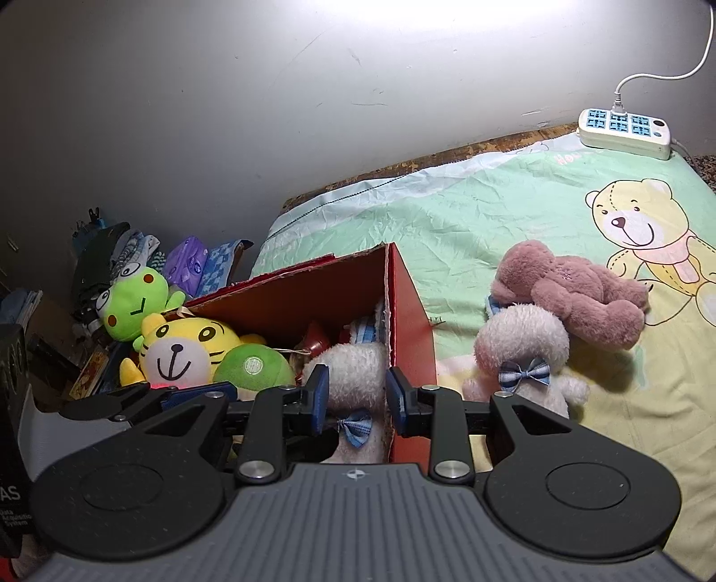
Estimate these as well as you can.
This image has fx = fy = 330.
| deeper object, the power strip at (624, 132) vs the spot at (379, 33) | the spot at (379, 33) |
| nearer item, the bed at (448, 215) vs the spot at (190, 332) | the spot at (190, 332) |
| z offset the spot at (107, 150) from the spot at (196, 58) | 156 millimeters |
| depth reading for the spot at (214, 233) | 820 millimeters |
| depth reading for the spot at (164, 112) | 557 millimeters |
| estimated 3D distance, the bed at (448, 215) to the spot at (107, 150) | 831 millimeters |
